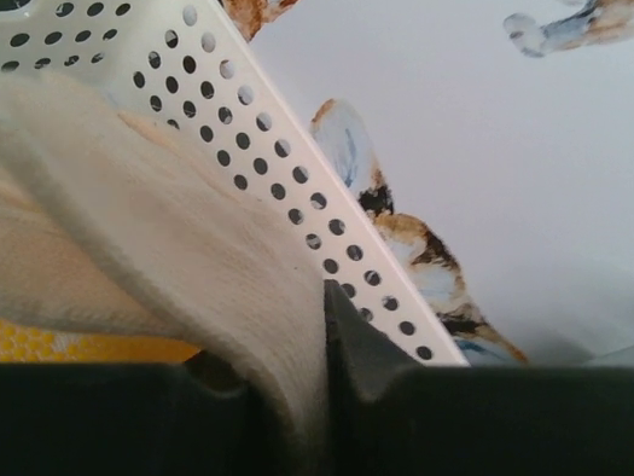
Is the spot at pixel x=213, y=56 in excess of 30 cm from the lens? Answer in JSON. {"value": false}
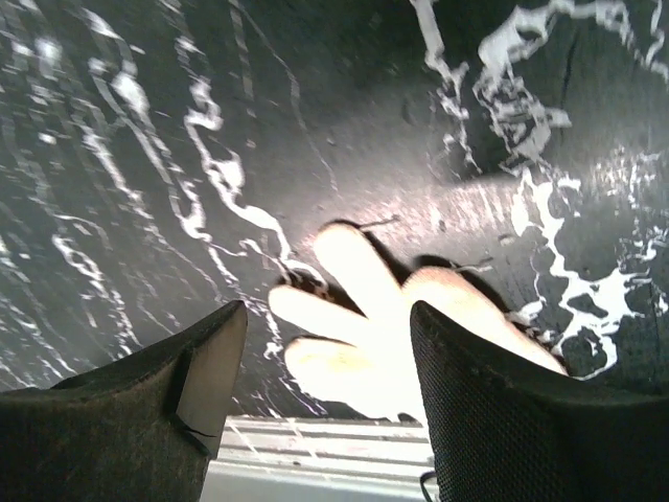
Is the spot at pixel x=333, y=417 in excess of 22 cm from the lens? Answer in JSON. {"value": true}
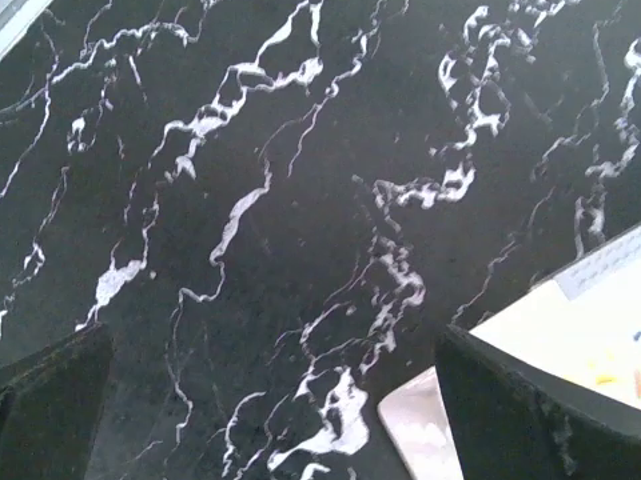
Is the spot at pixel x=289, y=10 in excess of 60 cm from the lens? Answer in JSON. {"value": false}
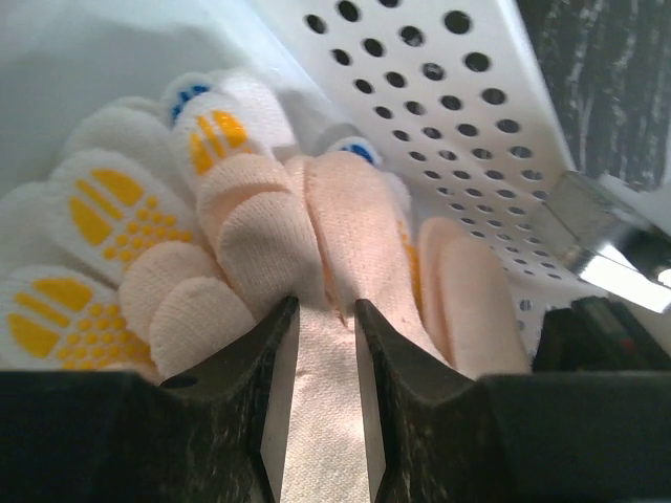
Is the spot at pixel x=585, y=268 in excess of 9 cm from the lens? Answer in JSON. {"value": true}
